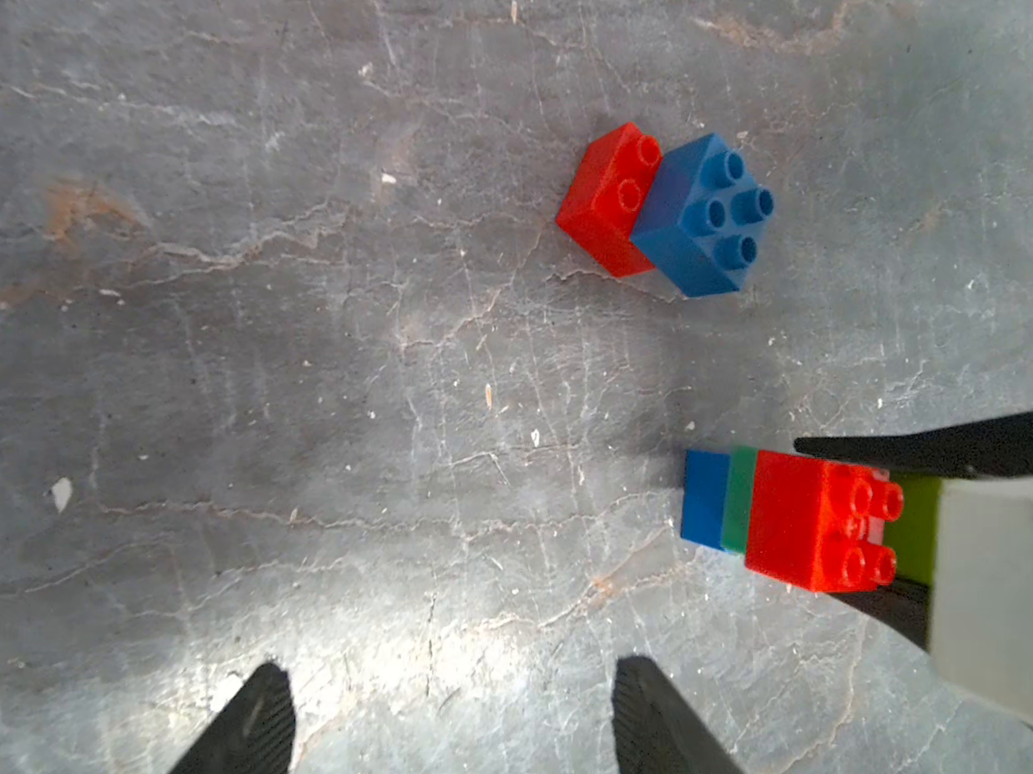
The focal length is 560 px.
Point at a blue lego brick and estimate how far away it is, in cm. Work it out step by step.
Position in the image: (707, 211)
Edge pixels: (648, 192), (761, 240)
Apparent size = √((761 - 648)² + (240 - 192)²) = 123 px
True size ≈ 3.5 cm
Distance from the camera = focal length × true size / apparent size = 560 × 3.5 / 123 = 15.9 cm
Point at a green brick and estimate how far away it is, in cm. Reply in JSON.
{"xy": [740, 482], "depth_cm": 17.6}
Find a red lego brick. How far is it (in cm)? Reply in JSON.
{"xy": [618, 166], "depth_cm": 17.1}
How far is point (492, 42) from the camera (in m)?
0.17
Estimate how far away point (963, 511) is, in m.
0.09
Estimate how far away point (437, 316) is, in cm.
16.4
